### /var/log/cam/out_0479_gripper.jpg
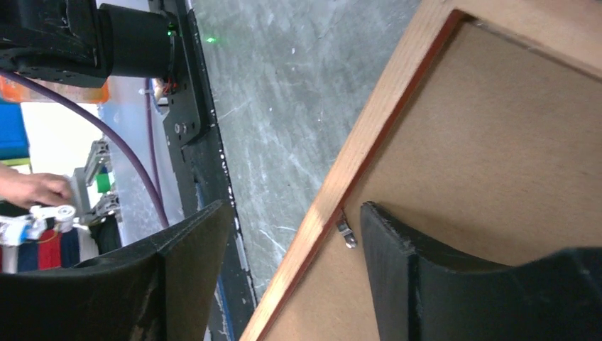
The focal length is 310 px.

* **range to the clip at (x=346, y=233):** 0.17m
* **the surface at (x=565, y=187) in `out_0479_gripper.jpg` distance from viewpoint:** 0.10m
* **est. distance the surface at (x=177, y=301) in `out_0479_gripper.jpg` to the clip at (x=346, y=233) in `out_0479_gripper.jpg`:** 0.10m
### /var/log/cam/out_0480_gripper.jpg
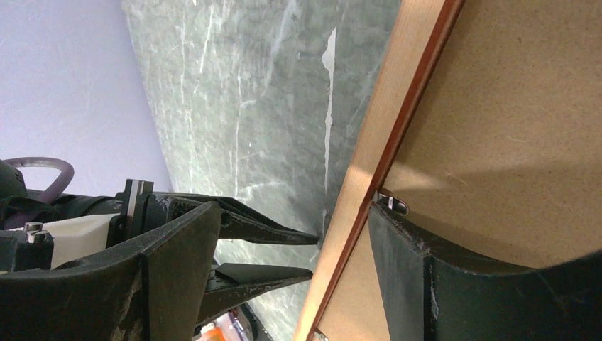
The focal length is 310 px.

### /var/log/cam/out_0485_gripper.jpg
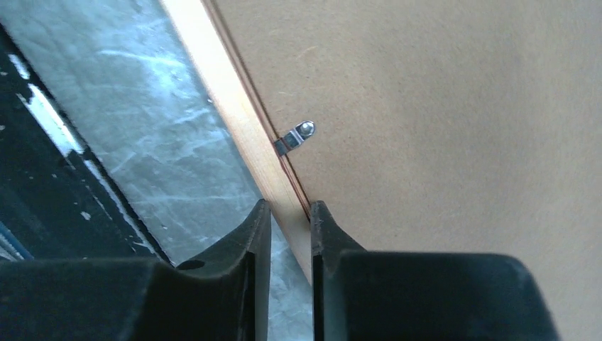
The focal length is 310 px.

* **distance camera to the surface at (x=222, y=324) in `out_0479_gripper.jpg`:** 0.32m
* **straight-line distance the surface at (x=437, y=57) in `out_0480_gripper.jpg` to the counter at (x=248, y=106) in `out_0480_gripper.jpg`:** 0.17m
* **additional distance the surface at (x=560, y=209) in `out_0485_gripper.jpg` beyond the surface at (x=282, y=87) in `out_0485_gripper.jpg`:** 0.03m
